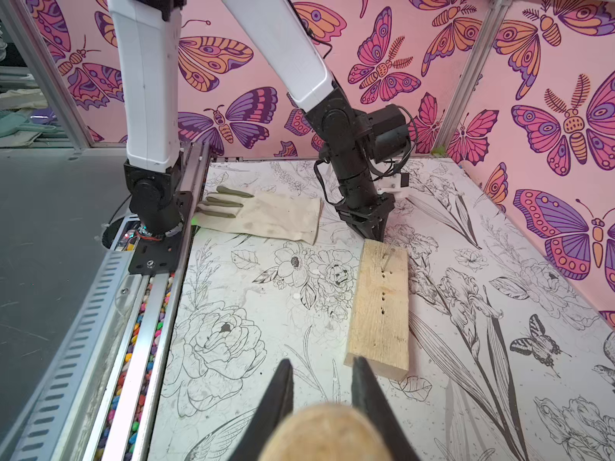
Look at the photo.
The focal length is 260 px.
Input: Out of the glove seen at [262, 214] and the nail seen at [388, 255], which one is the farther away?
A. the glove
B. the nail
Output: A. the glove
Input: The length of the glove seen at [262, 214] is what?
A. 36.1 cm
B. 50.8 cm
C. 71.3 cm
D. 25.7 cm
Output: D. 25.7 cm
